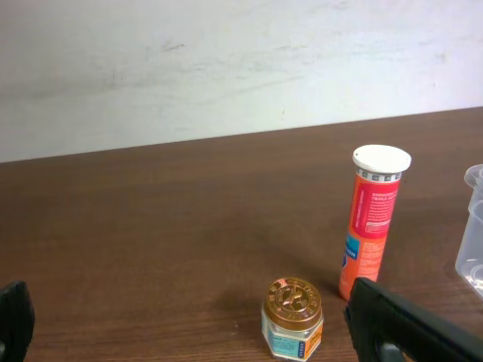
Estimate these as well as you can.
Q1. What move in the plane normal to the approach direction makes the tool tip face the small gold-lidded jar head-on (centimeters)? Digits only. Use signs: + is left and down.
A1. [-7, 10]

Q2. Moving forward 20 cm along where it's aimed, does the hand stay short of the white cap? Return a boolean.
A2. False

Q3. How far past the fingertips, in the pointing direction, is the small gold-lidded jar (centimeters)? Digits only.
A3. 9

